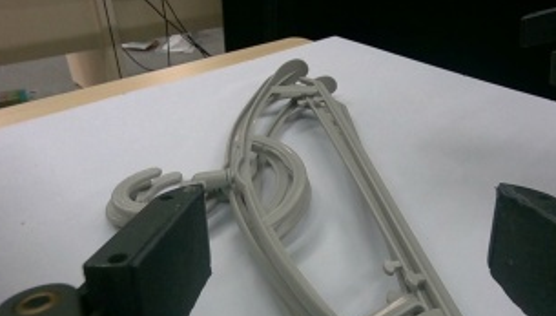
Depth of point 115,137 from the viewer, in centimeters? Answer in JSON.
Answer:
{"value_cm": 40.0}
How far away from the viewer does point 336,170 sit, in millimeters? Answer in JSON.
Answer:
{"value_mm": 357}
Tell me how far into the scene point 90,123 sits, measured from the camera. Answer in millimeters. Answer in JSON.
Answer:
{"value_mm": 426}
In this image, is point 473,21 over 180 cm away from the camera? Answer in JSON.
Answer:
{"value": false}
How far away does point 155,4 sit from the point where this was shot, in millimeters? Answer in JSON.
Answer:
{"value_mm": 1737}
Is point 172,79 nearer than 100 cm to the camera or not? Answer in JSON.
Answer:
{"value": true}
